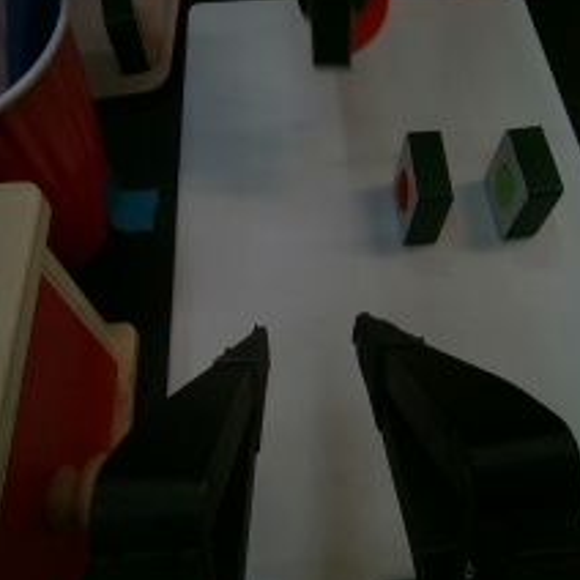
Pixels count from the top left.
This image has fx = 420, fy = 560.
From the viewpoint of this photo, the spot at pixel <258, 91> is 11 inches away.
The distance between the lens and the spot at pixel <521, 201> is 8 inches.
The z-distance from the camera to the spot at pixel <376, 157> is 10 inches.
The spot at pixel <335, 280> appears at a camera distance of 9 inches.
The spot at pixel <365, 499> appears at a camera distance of 7 inches.
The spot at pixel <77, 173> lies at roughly 8 inches from the camera.
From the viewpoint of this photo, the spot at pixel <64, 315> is 6 inches away.
